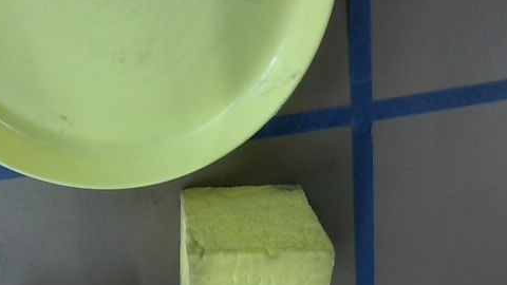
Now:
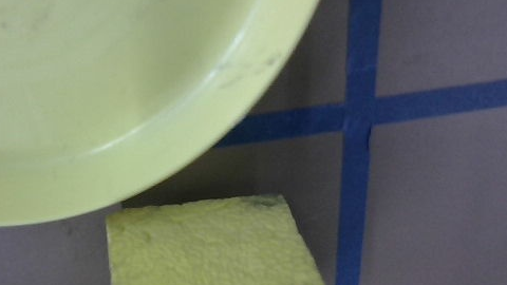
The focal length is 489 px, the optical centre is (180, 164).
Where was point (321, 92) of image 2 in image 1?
[333, 98]
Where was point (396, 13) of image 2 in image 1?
[383, 42]
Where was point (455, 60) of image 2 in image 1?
[429, 73]
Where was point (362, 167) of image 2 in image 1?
[367, 152]
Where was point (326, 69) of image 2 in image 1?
[336, 82]
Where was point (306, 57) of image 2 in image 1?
[321, 74]
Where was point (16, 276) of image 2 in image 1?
[116, 236]
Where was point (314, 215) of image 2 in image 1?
[333, 190]
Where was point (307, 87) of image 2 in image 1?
[323, 94]
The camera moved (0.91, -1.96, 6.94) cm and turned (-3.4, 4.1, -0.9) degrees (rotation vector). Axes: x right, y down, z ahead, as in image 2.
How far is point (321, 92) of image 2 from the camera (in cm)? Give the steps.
Same point in image 1: (333, 98)
Lens distortion: small
With the camera's turn undone = (333, 98) rotated by (3.4, -4.1, 0.9) degrees = (298, 72)
Parallax in x = 298 - 321 = -23 px
Pixels from centre = 298 - 180 = 118 px
Depth = (focal length × move right - pixels from centre × move ahead) / parallax = (489 × 0.91 - 118 × 6.94) / (-23) = (444.99 - 818.92) / (-23) = -373.93 / (-23) = 16.3 cm
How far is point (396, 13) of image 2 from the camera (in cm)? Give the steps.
Same point in image 1: (383, 42)
Lens distortion: small
With the camera's turn undone = (383, 42) rotated by (3.4, -4.1, 0.9) degrees = (348, 17)
Parallax in x = 348 - 396 = -48 px
Pixels from centre = 348 - 180 = 168 px
Depth = (focal length × move right - pixels from centre × move ahead) / parallax = (489 × 0.91 - 168 × 6.94) / (-48) = (444.99 - 1165.92) / (-48) = -720.93 / (-48) = 15.0 cm
